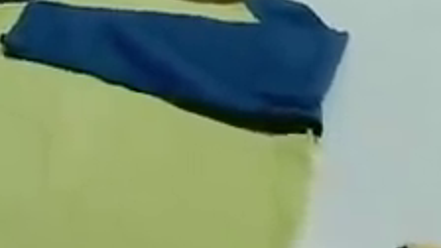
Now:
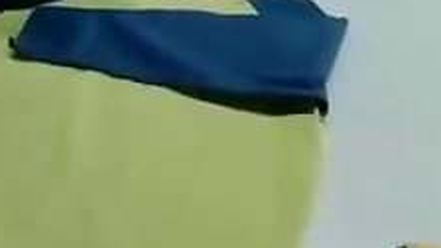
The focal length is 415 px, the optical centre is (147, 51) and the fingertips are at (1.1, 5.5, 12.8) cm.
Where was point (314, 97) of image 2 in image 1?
[308, 117]
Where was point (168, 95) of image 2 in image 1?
[160, 105]
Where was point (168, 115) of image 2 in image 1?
[159, 126]
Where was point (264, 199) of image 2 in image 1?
[250, 223]
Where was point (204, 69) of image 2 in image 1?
[198, 79]
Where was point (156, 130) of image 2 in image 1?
[147, 141]
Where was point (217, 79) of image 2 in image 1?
[211, 91]
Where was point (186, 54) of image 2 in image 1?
[181, 62]
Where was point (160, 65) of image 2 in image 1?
[154, 73]
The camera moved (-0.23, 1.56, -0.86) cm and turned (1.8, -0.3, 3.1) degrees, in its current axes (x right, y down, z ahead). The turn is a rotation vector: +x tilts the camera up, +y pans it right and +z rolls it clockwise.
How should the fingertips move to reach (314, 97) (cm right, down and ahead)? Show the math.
In image 1: (308, 117)
Lens distortion: significant, but it mostly cancels in the depth
With the camera's turn undone = (308, 117) rotated by (-1.8, 0.3, -3.1) degrees = (315, 122)
Disparity in y = 122 − 97 = 25 px
Pixels from centre = 122 − 51 = 71 px
Depth = (focal length × move down − pixels from centre × move ahead) ÷ disparity = (415 × 1.56 − 71 × (-0.86)) ÷ 25 = (647.4 − (-61.06)) ÷ 25 = 708.46 ÷ 25 = 28.3 cm
Right of the camera ≈ 12.0 cm
Down from the camera ≈ 3.3 cm
Offset = (right, down, depth) − fingertips = (12.0, 3.3, 28.3) − (1.1, 5.5, 12.8) = (10.9, -2.2, 15.5) cm
Is that point where the fingertips would close? no
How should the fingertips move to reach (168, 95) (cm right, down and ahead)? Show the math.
In image 1: (160, 105)
Lens distortion: small
With the camera's turn undone = (160, 105) rotated by (-1.8, 0.3, -3.1) degrees = (166, 117)
Disparity in y = 117 − 95 = 22 px
Pixels from centre = 117 − 51 = 66 px
Depth = (focal length × move down − pixels from centre × move ahead) ÷ disparity = (415 × 1.56 − 66 × (-0.86)) ÷ 22 = (647.4 − (-56.76)) ÷ 22 = 704.16 ÷ 22 = 32.0 cm
Right of the camera = (x − centre x) × depth ÷ focal length = (168 − 147) × 32.0 ÷ 415 = 1.6 cm
Down from the camera = (y − centre y) × depth ÷ focal length = (95 − 51) × 32.0 ÷ 415 = 3.4 cm
Offset = (right, down, depth) − fingertips = (1.6, 3.4, 32.0) − (1.1, 5.5, 12.8) = (0.5, -2.1, 19.2) cm
Is that point where the fingertips would close? no
